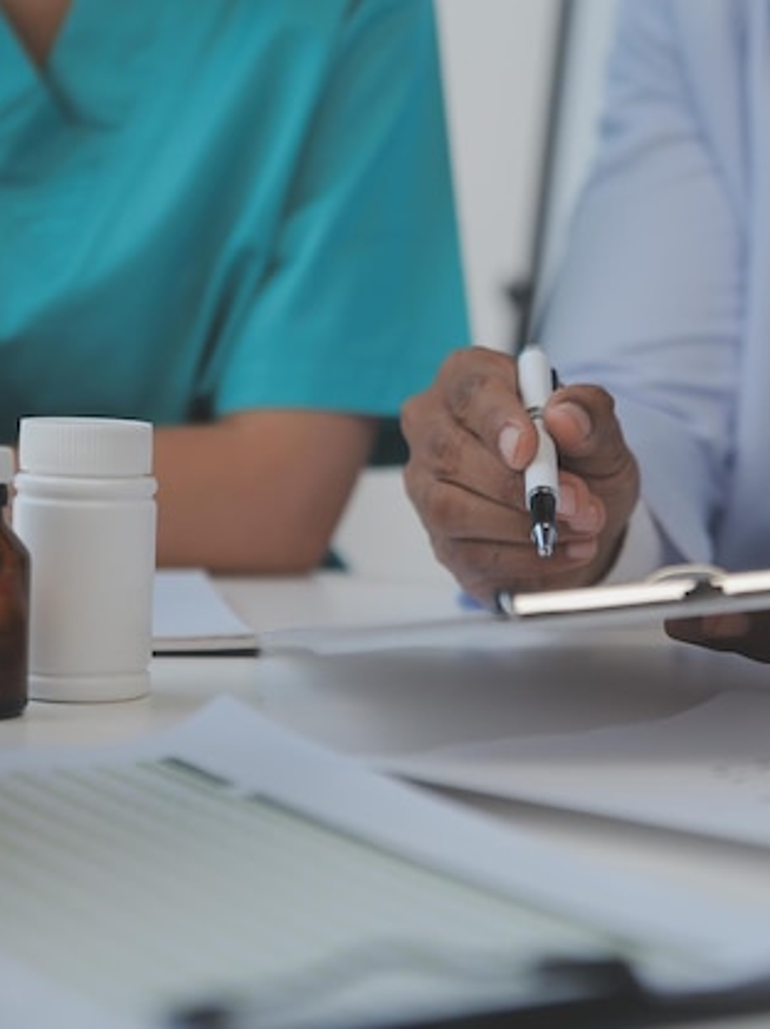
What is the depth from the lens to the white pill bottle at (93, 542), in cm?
63.8
